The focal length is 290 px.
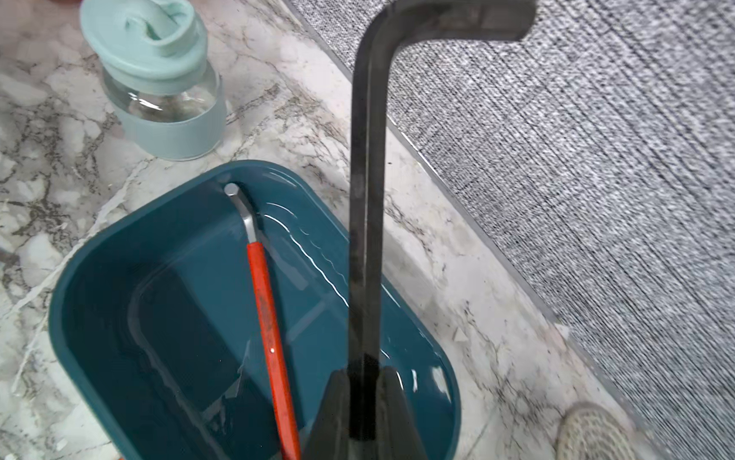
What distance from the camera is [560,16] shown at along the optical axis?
0.22m

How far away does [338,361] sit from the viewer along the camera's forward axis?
0.25 m

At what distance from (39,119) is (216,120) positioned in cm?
14.4

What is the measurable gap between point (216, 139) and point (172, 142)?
4.2 cm

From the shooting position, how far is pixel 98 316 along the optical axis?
183 millimetres

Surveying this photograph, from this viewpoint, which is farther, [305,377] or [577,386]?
[577,386]

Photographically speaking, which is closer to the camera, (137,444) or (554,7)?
(137,444)

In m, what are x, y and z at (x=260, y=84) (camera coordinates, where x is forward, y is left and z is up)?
(0.327, 0.123, 0.156)

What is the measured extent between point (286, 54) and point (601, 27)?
0.32m

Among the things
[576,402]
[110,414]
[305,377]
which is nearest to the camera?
[110,414]

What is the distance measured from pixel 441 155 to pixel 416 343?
0.20 metres

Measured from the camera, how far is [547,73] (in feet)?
0.78

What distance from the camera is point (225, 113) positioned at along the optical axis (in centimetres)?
26.8

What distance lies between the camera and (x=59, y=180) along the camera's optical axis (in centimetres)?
22.4

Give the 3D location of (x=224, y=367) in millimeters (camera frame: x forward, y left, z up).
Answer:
(218, 109, -98)

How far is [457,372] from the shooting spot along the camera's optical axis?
0.29 metres

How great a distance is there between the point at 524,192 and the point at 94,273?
353 millimetres

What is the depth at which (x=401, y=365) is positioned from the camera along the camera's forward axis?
0.854ft

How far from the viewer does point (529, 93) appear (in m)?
0.25

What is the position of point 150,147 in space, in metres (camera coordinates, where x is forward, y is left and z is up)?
(0.236, 0.181, 0.064)

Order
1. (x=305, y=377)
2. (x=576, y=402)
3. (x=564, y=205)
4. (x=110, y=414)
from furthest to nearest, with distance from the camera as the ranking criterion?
(x=576, y=402)
(x=564, y=205)
(x=305, y=377)
(x=110, y=414)

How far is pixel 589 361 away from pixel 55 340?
45.2cm

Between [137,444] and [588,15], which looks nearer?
[137,444]
